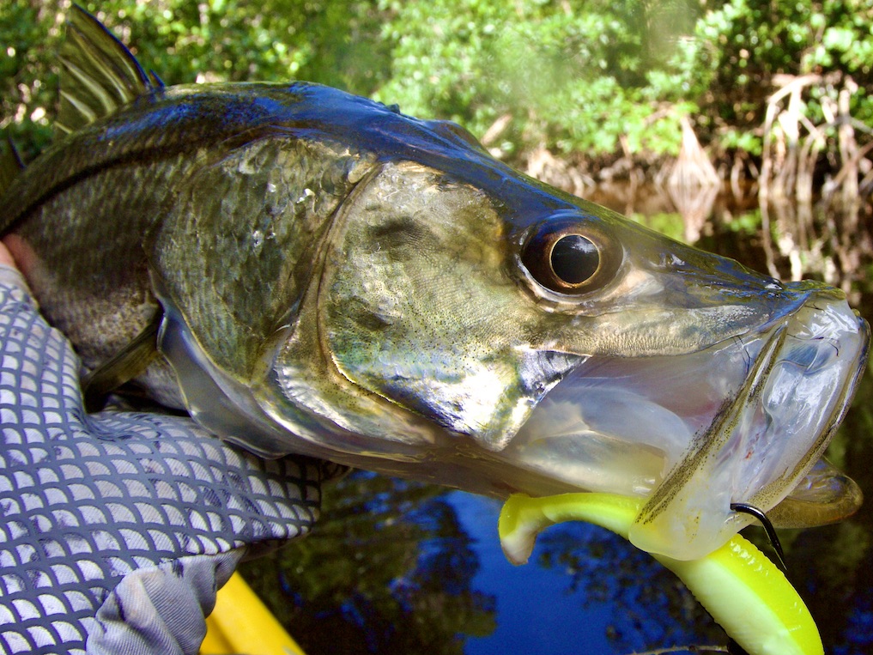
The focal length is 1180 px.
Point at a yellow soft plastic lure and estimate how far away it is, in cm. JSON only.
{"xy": [707, 579], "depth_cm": 28.4}
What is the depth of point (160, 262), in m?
0.335
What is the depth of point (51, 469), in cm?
31.6
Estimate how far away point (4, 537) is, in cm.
30.2
